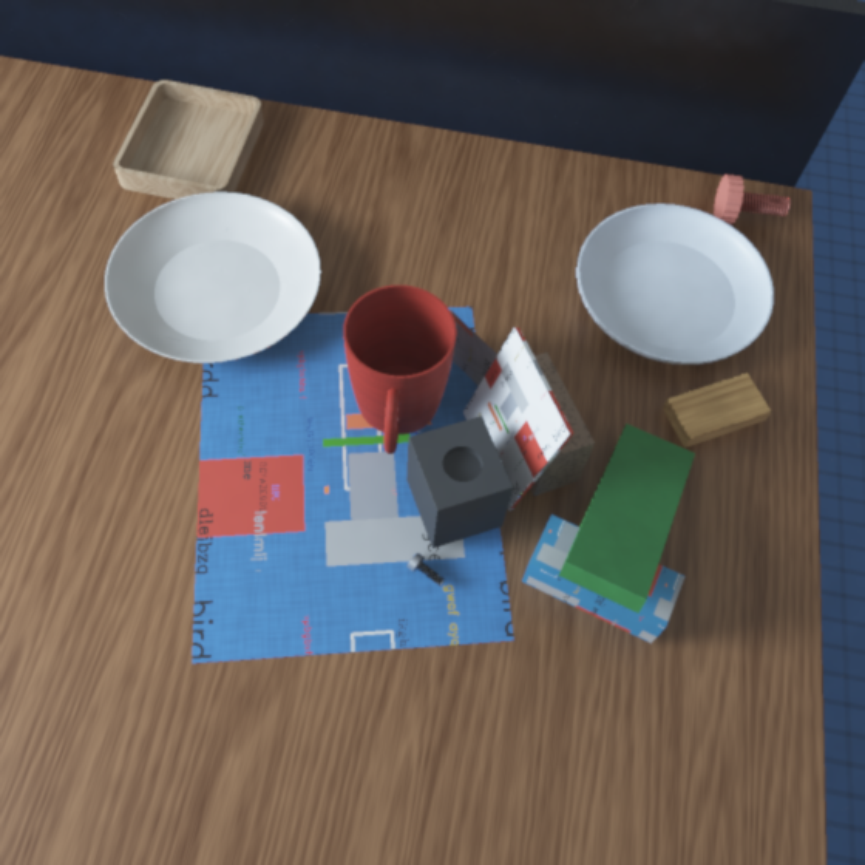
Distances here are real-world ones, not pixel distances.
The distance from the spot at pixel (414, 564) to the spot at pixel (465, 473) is 88 mm.
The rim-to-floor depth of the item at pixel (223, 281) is 24 mm.
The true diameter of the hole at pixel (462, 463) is 31 mm.
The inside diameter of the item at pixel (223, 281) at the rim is 194 mm.
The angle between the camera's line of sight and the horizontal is 62 deg.
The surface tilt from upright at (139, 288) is 65 deg.
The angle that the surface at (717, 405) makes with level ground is 0 deg.
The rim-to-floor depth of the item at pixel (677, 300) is 22 mm.
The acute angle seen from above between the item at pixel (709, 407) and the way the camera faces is 64 deg.
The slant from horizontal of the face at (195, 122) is 0 deg.
